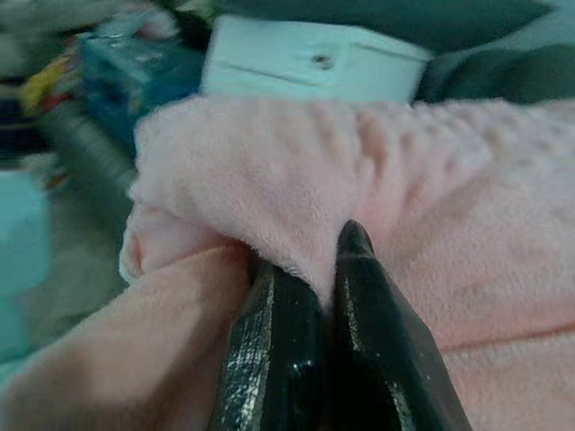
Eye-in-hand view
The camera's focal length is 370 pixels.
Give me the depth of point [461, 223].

Approximately 99 millimeters

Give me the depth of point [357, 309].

Approximately 64 millimeters

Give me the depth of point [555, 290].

Approximately 86 millimeters

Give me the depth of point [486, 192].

Approximately 107 millimeters

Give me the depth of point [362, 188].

Approximately 103 millimeters

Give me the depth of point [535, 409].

Approximately 73 millimeters

